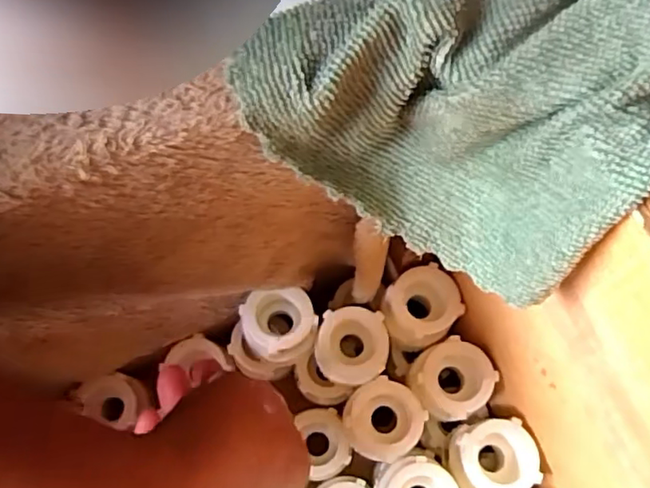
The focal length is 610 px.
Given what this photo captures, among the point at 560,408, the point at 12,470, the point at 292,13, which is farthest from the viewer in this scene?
the point at 560,408

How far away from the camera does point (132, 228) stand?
19.3 cm

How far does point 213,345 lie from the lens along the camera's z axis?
14.48 inches

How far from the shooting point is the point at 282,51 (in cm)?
16.6

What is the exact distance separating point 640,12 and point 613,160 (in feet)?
0.143

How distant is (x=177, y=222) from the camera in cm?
20.0

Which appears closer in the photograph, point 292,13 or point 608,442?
point 292,13

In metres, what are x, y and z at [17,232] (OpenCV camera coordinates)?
(-0.087, -0.003, 0.171)

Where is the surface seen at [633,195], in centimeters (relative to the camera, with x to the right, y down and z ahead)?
(8.0, -1.3, 15.7)

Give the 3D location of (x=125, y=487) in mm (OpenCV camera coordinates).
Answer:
(-53, 65, 162)

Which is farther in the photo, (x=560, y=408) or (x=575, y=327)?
(x=560, y=408)

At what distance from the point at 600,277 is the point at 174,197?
13.3 centimetres

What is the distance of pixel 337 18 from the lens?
170 millimetres

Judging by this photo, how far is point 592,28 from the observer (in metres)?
0.166

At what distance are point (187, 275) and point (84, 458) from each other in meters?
0.088

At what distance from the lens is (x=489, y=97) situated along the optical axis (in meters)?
0.166

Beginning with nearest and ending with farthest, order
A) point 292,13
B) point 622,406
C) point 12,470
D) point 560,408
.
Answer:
point 12,470 → point 292,13 → point 622,406 → point 560,408

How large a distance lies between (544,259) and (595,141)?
3.7cm

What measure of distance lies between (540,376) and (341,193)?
132mm

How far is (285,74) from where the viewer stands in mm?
164

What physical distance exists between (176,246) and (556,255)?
0.125 metres

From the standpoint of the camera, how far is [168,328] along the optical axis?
312mm
